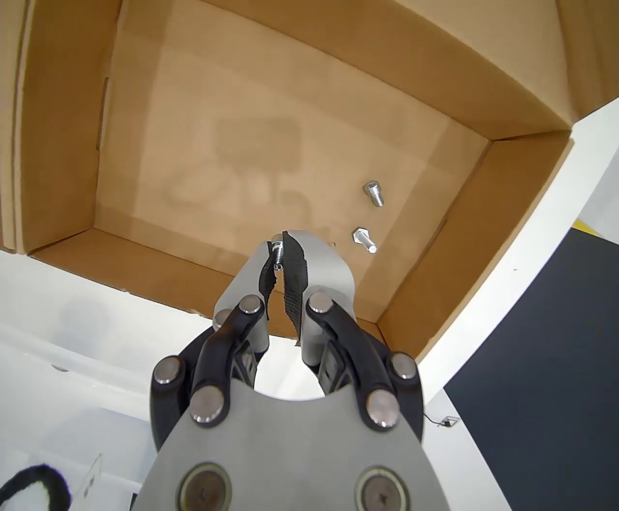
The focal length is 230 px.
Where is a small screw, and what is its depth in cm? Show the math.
Location: (373, 188)
Edges: (369, 182), (379, 206)
Size in pixels = √((379 − 369)² + (206 − 182)²) = 26 px
True size ≈ 2.3 cm
Depth = focal length × true size ÷ size in pixels = 230 × 2.3 ÷ 26 = 20.3 cm
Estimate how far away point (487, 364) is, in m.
0.778
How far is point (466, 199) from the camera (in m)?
0.189
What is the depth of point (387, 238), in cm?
21.4
